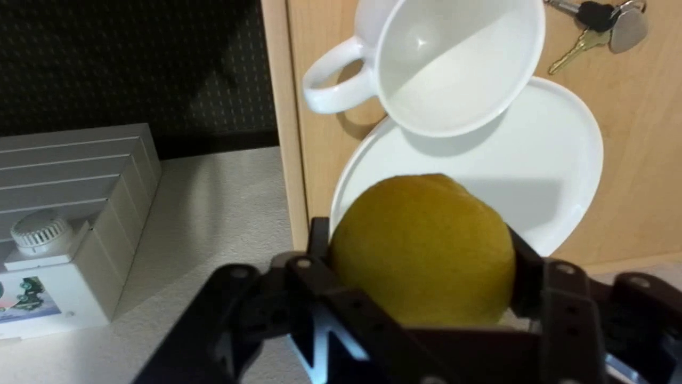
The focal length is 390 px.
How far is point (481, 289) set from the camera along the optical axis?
0.409ft

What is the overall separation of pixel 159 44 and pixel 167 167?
298mm

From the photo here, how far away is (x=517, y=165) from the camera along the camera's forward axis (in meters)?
0.375

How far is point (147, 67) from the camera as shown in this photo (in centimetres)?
97.6

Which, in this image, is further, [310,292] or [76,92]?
[76,92]

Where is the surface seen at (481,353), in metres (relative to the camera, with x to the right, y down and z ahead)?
(0.032, 0.036, 0.089)

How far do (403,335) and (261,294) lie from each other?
1.80 inches

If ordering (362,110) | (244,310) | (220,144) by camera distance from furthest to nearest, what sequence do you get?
1. (220,144)
2. (362,110)
3. (244,310)

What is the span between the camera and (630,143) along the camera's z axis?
15.04 inches

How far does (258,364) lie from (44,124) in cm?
90.7

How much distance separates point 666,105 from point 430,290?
1.245ft

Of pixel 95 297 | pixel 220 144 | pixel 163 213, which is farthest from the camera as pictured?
pixel 220 144

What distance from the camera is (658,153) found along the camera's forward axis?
393 mm

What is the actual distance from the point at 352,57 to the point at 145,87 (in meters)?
0.912

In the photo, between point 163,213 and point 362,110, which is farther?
point 163,213

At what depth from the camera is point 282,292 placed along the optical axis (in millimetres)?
114

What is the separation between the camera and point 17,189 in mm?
673

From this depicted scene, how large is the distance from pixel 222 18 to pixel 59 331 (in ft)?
2.430

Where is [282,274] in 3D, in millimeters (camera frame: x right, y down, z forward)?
(-18, 25, 120)

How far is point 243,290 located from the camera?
0.105m

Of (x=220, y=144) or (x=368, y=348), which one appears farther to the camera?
(x=220, y=144)

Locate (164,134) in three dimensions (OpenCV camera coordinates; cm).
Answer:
(-48.4, -16.3, 107.4)

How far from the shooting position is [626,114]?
36.3cm
